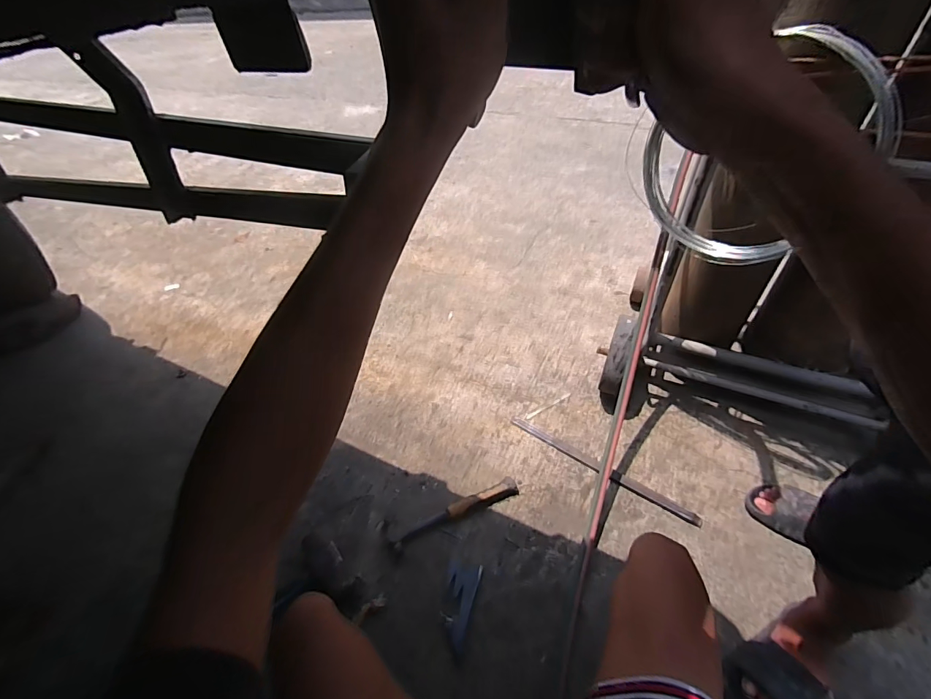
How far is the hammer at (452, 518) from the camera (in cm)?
102.3
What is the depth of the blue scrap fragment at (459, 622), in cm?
88.5
